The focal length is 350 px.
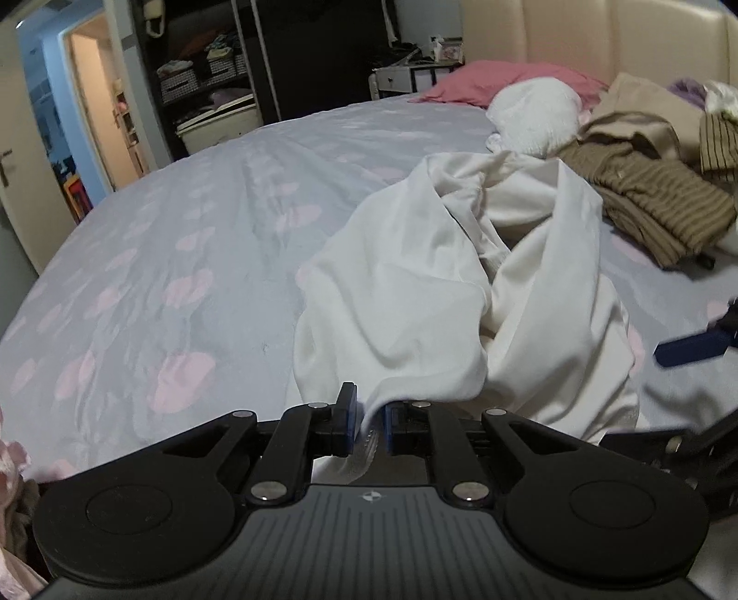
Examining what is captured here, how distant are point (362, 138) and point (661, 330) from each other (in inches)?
30.20

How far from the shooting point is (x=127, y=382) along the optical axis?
26.7 cm

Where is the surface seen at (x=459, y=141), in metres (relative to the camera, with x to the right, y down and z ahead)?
(0.195, -0.368, 0.674)

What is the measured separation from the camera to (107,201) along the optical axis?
1.00m

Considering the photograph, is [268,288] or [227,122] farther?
[227,122]

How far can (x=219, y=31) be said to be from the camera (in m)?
1.71

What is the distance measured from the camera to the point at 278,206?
1.679 feet

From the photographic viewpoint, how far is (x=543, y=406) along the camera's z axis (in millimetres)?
148

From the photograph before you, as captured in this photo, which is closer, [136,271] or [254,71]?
[136,271]

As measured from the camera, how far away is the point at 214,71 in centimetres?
174.2

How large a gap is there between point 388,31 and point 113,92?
313.7 cm

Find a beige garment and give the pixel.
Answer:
[641,110]

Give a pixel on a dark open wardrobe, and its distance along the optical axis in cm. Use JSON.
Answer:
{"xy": [207, 78], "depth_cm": 175.9}

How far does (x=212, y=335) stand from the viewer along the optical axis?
0.30 m

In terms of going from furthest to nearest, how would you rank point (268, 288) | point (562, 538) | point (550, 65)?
point (550, 65), point (268, 288), point (562, 538)

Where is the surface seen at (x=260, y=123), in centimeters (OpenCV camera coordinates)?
(-73.9, -125.3, 200.3)

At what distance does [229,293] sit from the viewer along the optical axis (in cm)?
34.9

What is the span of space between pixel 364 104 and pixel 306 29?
1.07m

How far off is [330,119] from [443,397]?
3.962 feet

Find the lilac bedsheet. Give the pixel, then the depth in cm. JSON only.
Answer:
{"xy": [161, 240], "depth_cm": 51.3}
